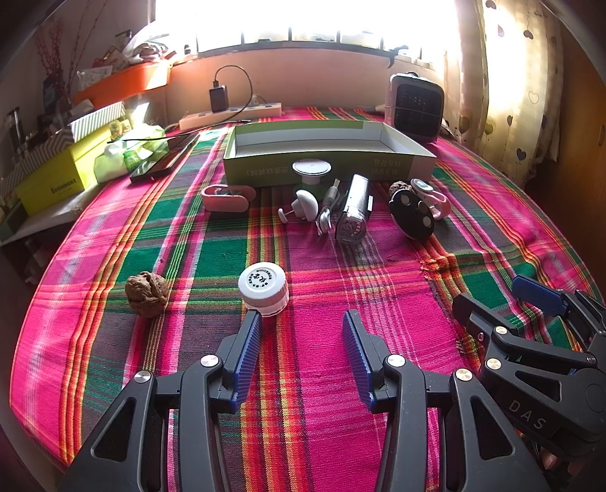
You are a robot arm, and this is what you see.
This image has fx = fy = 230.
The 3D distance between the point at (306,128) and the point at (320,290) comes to 27.8 cm.
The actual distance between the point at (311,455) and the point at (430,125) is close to 49.7 cm.
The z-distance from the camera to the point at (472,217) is 20.6 cm.
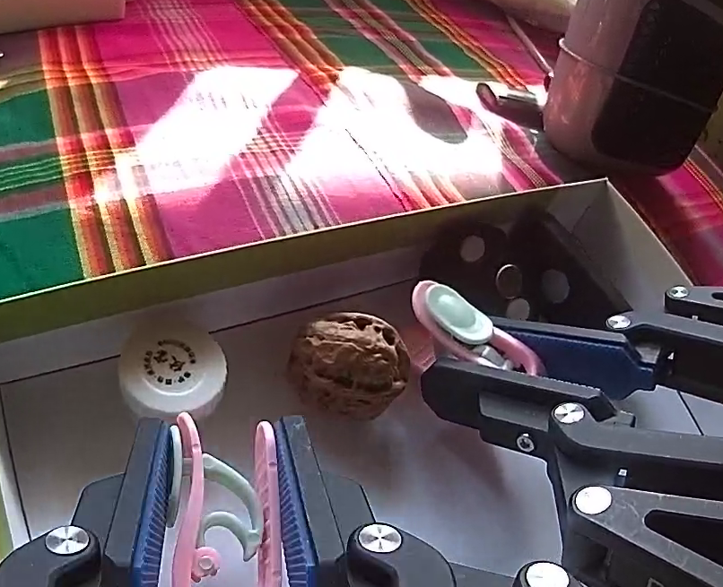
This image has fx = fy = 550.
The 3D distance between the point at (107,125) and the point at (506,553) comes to 21.4 cm.
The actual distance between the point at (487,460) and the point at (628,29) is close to 21.0 cm.
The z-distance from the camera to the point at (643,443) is 10.2 cm.
